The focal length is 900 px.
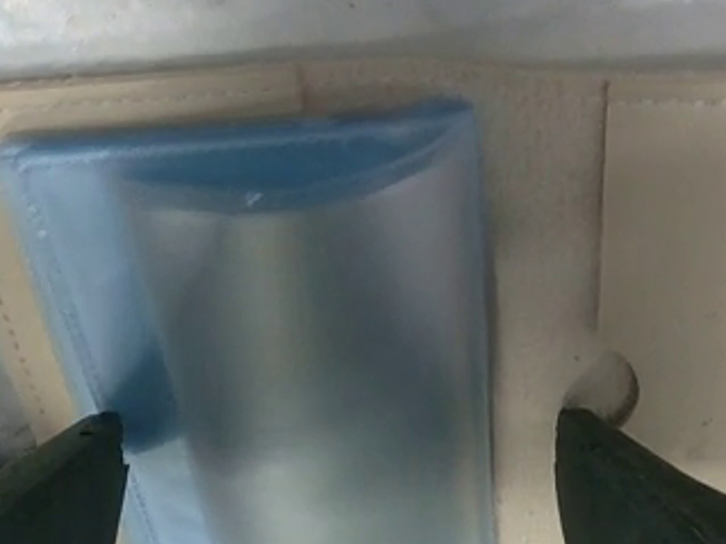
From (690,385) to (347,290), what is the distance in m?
0.063

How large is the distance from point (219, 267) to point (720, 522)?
0.069 m

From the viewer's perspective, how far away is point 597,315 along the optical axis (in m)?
0.144

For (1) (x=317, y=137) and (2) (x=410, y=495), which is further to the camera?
(2) (x=410, y=495)

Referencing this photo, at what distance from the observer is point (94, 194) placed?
0.426 feet

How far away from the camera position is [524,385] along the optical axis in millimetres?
152

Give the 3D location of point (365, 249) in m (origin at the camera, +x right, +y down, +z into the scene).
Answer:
(0.000, -0.003, 0.119)

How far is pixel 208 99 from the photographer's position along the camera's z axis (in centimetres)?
13.1

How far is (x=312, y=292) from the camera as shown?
0.395ft

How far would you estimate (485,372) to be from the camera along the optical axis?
0.147m

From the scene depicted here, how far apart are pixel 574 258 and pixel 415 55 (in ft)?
0.132

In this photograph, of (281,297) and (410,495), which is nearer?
(281,297)

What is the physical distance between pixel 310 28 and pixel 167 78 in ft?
0.073

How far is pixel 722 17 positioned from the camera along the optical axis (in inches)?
4.76

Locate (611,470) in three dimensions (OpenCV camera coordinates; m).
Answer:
(0.032, 0.025, 0.113)

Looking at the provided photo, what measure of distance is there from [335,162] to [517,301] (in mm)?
43

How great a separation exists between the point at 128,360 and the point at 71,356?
1.1 centimetres

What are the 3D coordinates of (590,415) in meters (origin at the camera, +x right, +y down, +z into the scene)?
(0.035, 0.022, 0.138)

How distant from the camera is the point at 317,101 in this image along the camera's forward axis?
132mm

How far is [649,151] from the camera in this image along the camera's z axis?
0.128 metres
